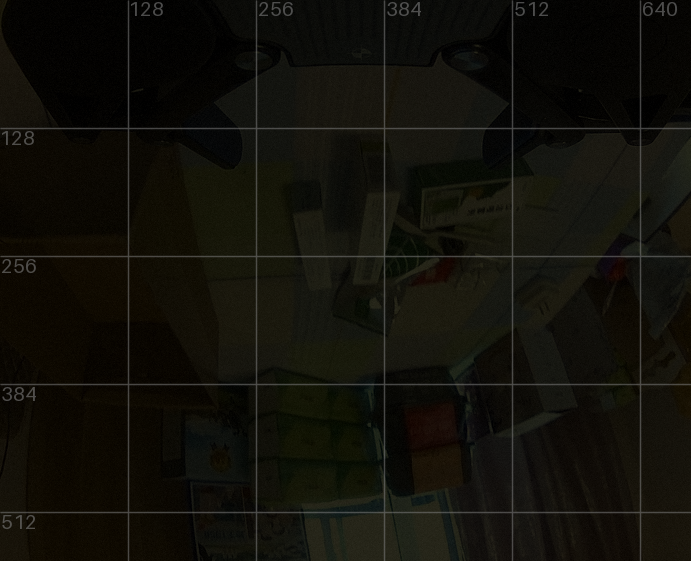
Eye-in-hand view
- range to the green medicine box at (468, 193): 0.323 m
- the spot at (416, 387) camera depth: 0.726 m
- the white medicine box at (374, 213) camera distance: 0.275 m
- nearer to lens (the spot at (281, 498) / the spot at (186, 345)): The spot at (186, 345)
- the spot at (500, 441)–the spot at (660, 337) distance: 0.895 m
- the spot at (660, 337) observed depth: 0.988 m
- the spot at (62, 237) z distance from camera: 0.170 m
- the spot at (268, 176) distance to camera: 0.322 m
